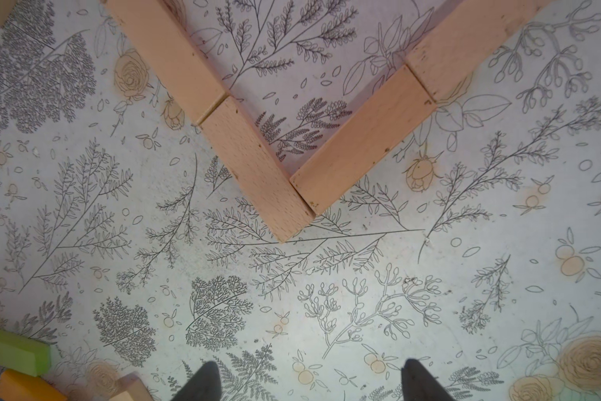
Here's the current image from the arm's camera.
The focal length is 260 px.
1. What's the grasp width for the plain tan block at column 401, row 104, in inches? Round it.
The breadth of the plain tan block at column 401, row 104 is about 1 inch.
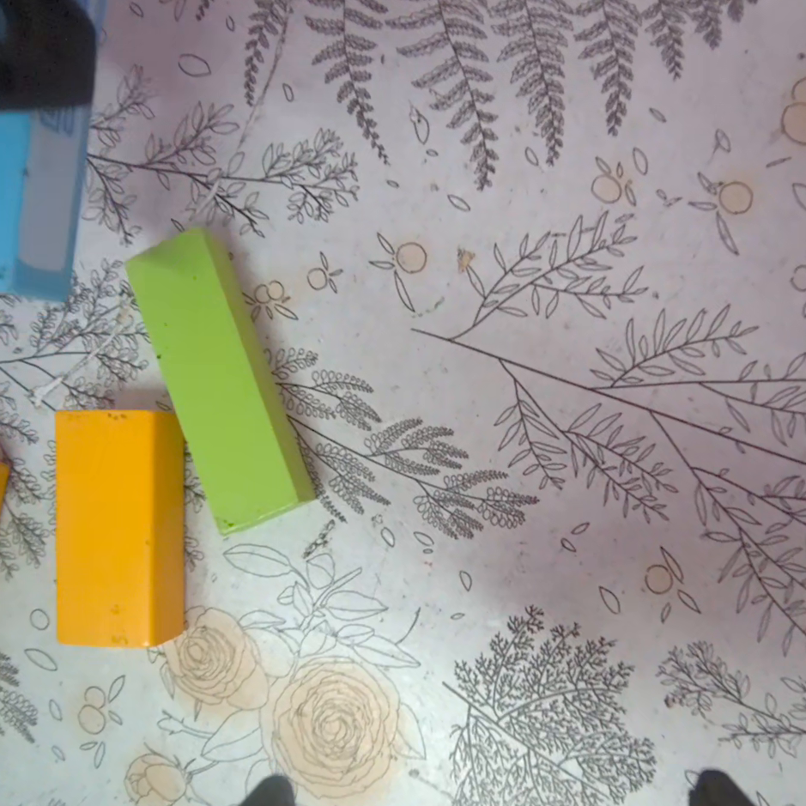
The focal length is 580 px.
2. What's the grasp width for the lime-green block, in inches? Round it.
The breadth of the lime-green block is about 1 inch.
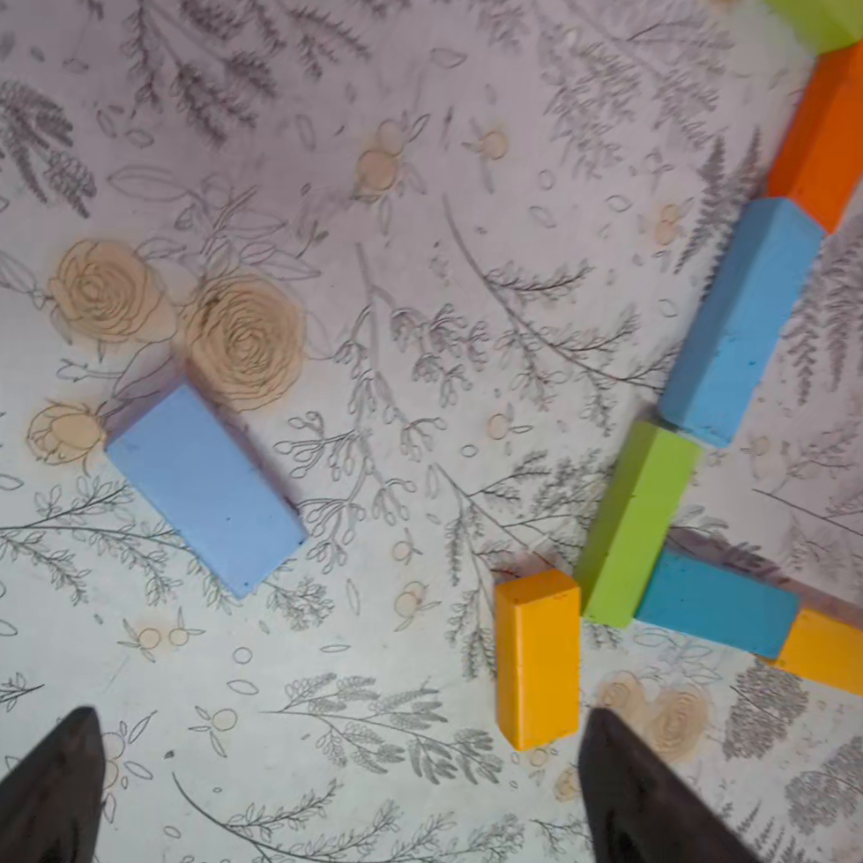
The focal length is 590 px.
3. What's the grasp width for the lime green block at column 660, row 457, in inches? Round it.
The breadth of the lime green block at column 660, row 457 is about 1 inch.
